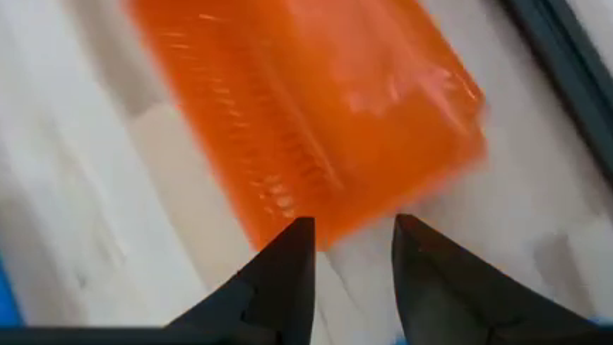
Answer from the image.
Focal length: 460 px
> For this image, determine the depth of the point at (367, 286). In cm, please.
Approx. 25.7 centimeters
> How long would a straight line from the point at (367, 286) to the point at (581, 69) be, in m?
Approx. 0.152 meters
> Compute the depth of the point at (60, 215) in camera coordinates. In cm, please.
Approx. 30.6 centimeters
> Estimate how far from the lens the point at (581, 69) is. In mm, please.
Approx. 206 millimeters
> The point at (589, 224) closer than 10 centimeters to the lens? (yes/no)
No
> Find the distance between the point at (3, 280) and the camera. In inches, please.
Approx. 12.6 inches
